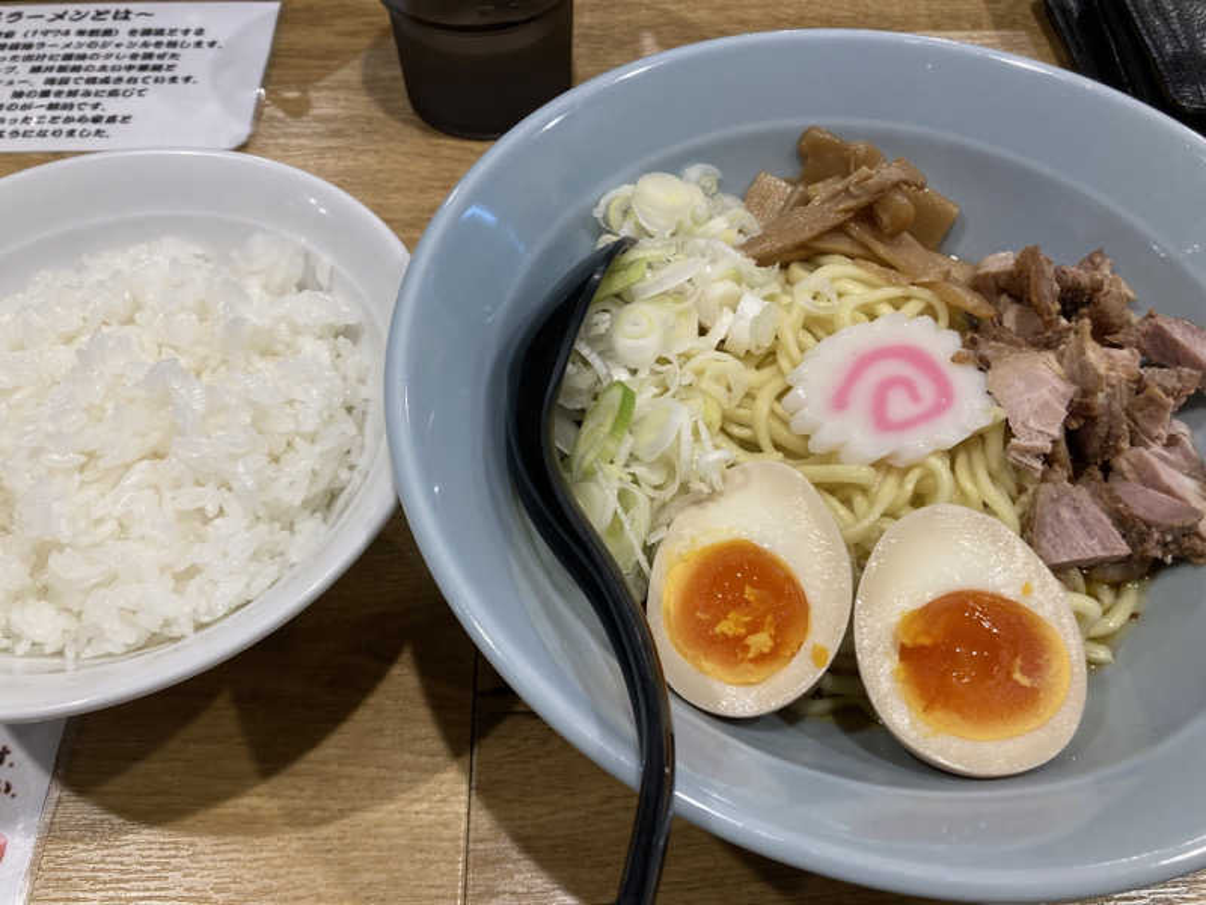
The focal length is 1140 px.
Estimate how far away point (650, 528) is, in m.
0.24
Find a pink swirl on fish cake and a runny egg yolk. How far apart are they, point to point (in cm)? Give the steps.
Pink swirl on fish cake: pixel (897, 383), depth ~ 25.1 cm
Runny egg yolk: pixel (980, 665), depth ~ 21.7 cm
Gap in the image plane ~ 5.6 cm
Depth gap = 25.1 - 21.7 = 3.4 cm
Total distance = sqrt(gap in the image plane**2 + depth gap**2) = sqrt(5.6**2 + 3.4**2) = 6.6 cm
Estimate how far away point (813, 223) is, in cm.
27.0
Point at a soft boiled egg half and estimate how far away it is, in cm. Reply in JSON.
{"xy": [970, 643], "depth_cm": 21.9}
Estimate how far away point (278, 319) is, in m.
0.25
